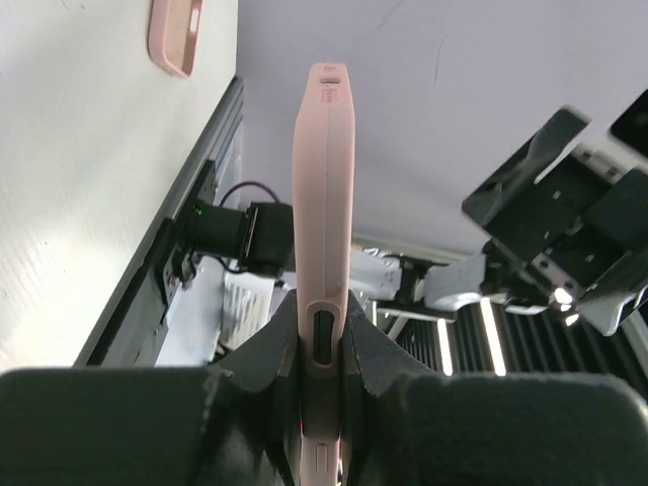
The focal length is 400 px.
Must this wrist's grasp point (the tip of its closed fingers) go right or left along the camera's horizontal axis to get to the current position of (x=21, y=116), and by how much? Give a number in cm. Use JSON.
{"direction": "left", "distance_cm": 13.4}

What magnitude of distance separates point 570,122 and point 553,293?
0.117 metres

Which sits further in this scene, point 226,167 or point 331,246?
point 226,167

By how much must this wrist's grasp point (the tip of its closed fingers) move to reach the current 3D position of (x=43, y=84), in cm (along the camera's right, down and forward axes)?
(-13.2, -9.5, 3.6)

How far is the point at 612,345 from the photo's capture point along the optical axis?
2.371 meters

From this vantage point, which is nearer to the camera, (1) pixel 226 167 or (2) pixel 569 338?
(1) pixel 226 167

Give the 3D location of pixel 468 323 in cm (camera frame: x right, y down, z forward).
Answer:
(131.5, 68.7, 366.9)

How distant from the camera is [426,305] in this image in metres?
0.586

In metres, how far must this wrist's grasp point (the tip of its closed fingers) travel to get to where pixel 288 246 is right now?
0.310

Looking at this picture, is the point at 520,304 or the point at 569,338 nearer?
the point at 520,304

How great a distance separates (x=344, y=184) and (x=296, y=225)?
0.045 ft

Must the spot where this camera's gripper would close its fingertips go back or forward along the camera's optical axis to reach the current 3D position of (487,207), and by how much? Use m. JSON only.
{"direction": "forward", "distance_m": 0.122}

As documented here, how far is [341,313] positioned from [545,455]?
6.5 centimetres

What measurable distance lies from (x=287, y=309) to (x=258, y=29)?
23.60 inches

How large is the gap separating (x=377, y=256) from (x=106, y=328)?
14.35 inches

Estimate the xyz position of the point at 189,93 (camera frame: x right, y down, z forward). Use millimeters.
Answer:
(-139, -158, 402)

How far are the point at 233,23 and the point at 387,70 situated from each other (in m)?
0.246

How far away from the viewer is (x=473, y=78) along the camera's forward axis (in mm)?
624

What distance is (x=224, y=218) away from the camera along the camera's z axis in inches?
18.28

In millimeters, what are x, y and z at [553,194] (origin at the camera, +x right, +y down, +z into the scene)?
(159, -38, 275)

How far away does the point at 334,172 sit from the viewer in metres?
0.079

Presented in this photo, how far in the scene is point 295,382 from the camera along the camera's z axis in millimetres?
90

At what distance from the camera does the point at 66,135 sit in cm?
21.1

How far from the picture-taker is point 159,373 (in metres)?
0.034

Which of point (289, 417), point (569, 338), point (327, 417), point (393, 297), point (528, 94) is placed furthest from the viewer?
point (569, 338)

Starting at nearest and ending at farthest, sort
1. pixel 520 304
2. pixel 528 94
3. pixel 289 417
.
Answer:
pixel 289 417
pixel 520 304
pixel 528 94

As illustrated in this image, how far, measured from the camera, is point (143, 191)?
1.101ft
